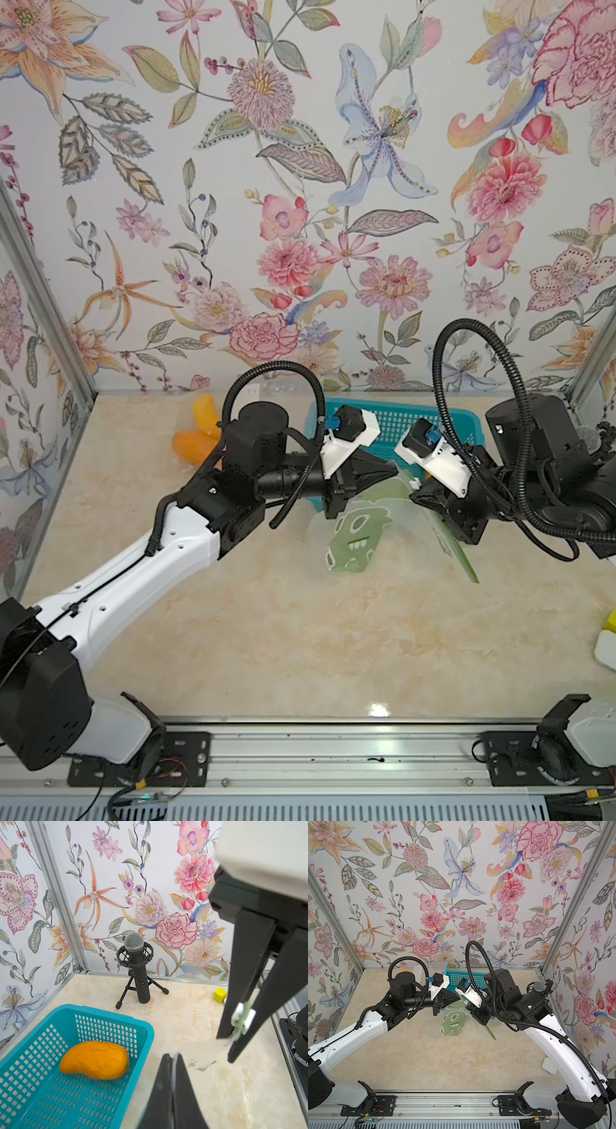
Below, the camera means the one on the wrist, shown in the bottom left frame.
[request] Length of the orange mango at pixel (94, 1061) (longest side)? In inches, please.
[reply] Maybe 6.0 inches.
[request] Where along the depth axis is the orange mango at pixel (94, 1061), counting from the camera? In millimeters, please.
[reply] It's 385 millimeters away.
